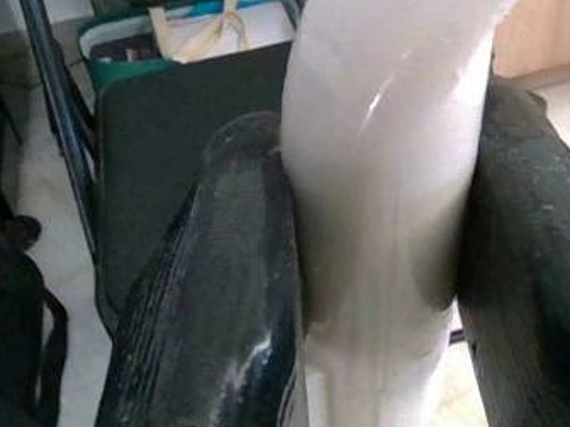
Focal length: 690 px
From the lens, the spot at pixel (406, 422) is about 118 mm away.
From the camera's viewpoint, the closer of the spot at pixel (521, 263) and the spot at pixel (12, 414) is the spot at pixel (521, 263).
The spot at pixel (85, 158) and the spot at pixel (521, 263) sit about 646 mm from each other.
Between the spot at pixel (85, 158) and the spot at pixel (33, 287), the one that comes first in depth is the spot at pixel (85, 158).
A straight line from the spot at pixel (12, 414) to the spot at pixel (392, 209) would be 860 mm long.
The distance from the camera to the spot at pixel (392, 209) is 69 mm.
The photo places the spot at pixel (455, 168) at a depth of 68 mm.
